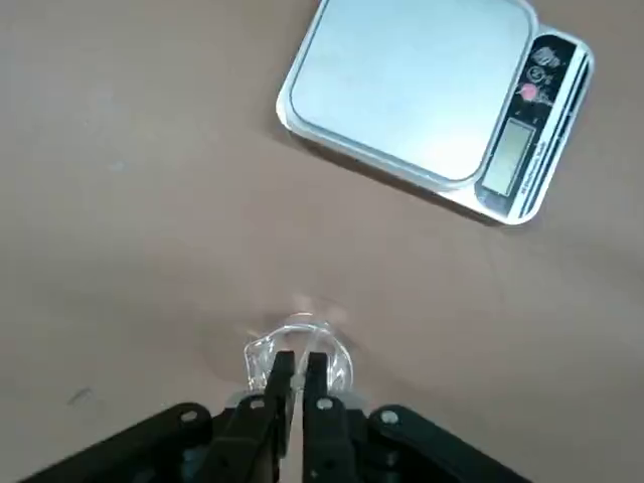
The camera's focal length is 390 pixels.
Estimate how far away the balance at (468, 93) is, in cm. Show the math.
Real size ≈ 20.0 cm
Endpoints: (311, 24), (569, 137)
Size in the image = √((569 - 311)² + (137 - 24)²) = 282 px
Depth = focal length × real size / size in the image = 390 × 20.0 / 282 = 27.7 cm
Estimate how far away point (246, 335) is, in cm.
29.0
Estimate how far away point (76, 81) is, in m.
0.294
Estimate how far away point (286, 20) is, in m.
0.298
